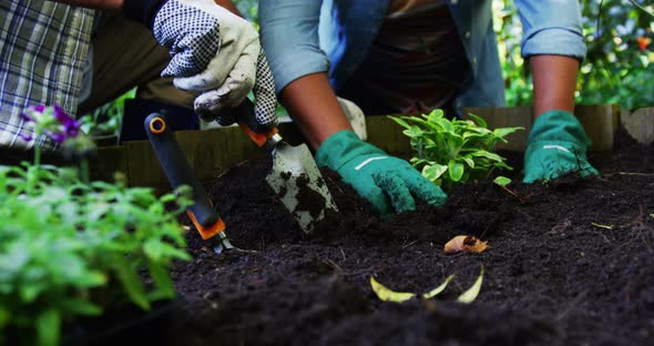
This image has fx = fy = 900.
Distance of the garden tool near [188, 179] from the lens?
=> roughly 99.6cm
What distance separates the green gardening glove near [377, 174] from the green leafy plant near [453, 146]?
=> roughly 15.4cm
Is the green gardening glove near [377, 174] less than 250cm away from where the picture was taken? Return a boolean.
=> true
Compare the depth of the green leafy plant near [453, 146] and the metal trowel blade. Which is farther?
=> the green leafy plant
From the camera, how far is the spot at [361, 197]?
=> roughly 116.6cm
